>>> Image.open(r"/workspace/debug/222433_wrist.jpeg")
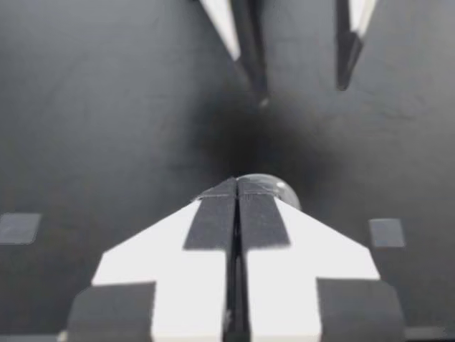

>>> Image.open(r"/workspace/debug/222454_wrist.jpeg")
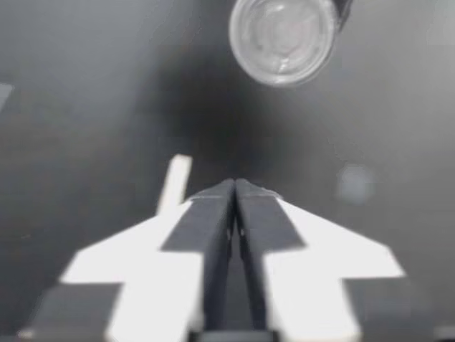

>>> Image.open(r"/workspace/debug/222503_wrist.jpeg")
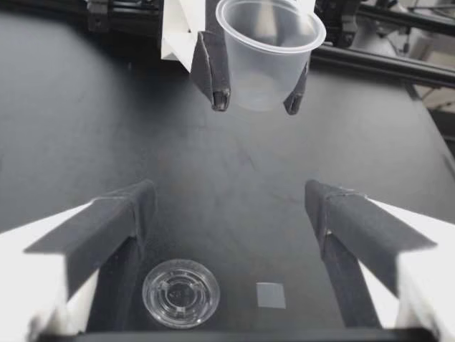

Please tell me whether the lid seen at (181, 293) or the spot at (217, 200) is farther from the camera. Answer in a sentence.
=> Out of the lid seen at (181, 293) and the spot at (217, 200), the one further from the camera is the spot at (217, 200).
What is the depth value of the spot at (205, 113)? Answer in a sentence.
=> The spot at (205, 113) appears at a camera distance of 16.8 inches.
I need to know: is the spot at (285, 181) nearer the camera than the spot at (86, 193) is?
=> no
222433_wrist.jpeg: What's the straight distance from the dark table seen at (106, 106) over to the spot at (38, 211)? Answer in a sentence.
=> The distance from the dark table seen at (106, 106) to the spot at (38, 211) is 3.4 inches.
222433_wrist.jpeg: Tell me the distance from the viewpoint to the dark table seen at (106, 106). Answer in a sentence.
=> As far as I can tell, the dark table seen at (106, 106) is 12.6 inches from the camera.
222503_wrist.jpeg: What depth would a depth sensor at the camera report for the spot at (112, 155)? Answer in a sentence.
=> In camera coordinates, the spot at (112, 155) has a depth of 14.3 inches.
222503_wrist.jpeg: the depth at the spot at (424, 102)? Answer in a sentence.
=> The distance from the camera to the spot at (424, 102) is 22.5 inches.
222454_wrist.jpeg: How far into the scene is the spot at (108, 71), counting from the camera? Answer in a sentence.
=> The estimated depth of the spot at (108, 71) from the camera is 11.1 inches.
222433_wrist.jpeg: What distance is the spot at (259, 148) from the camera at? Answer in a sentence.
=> The distance from the camera to the spot at (259, 148) comes out to 11.9 inches.
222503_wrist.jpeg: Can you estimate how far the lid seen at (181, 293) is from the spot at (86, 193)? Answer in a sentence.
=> The distance from the spot at (86, 193) to the lid seen at (181, 293) is 4.1 inches.
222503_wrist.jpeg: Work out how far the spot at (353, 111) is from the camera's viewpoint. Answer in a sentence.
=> The distance from the camera to the spot at (353, 111) is 19.1 inches.
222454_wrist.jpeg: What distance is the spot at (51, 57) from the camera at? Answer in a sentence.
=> The spot at (51, 57) lies at roughly 10.9 inches from the camera.
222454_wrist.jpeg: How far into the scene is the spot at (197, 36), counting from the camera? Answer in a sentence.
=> The camera sees the spot at (197, 36) at a depth of 12.3 inches.
